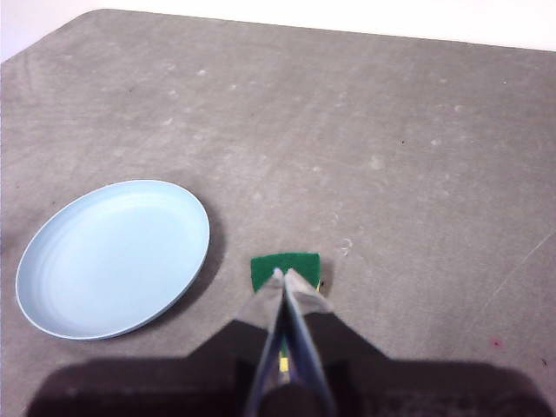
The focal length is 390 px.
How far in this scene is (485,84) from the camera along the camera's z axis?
0.587m

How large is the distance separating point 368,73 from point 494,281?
0.396 m

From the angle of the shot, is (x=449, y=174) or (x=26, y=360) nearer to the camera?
(x=26, y=360)

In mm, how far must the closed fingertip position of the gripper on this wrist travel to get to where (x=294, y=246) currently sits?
293

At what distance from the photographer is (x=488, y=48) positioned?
2.150ft

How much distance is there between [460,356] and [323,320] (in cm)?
29.3

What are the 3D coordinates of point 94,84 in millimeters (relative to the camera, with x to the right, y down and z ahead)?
(-338, -218, 698)

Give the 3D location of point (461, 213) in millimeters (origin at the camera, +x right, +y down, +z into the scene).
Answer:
(195, 7, 433)

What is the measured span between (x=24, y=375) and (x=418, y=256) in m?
0.393

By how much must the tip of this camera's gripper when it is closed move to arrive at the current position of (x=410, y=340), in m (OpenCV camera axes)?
(0.111, 0.092, 0.213)

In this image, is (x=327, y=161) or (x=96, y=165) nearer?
(x=327, y=161)

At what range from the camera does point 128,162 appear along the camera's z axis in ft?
1.797

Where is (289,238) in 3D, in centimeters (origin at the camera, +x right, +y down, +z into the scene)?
(0.5, 3.5, 43.4)

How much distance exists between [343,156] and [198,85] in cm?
30.5

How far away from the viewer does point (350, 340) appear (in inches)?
3.44

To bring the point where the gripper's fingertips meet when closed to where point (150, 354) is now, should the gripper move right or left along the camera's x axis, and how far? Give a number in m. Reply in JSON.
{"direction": "left", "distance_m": 0.123}

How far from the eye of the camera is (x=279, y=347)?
0.386ft

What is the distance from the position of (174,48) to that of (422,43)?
462 millimetres

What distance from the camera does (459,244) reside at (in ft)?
1.335

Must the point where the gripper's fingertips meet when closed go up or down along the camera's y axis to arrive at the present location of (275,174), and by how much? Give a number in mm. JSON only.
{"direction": "up", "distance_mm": 69}

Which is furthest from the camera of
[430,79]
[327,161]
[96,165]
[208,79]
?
[208,79]

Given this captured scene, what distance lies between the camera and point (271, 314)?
0.326 feet

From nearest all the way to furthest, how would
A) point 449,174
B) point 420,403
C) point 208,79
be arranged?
point 420,403
point 449,174
point 208,79

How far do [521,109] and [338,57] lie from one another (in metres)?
0.300

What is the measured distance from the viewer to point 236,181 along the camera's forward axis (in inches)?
19.76

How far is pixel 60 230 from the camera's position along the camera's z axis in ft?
1.501

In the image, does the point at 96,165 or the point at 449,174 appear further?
the point at 96,165
